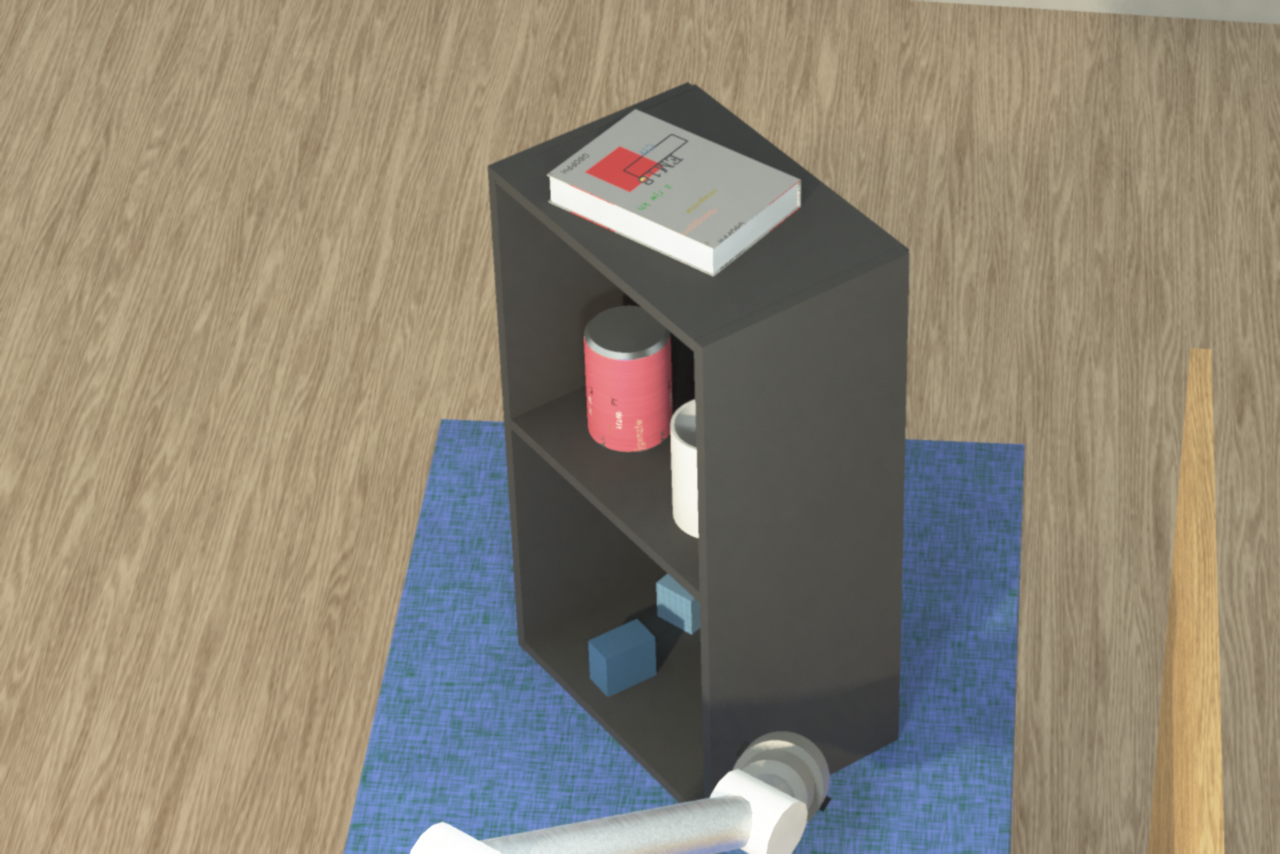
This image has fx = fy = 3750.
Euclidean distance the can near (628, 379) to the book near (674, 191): 0.21 metres
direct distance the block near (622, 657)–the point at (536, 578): 0.11 metres
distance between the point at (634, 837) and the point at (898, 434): 0.46 metres
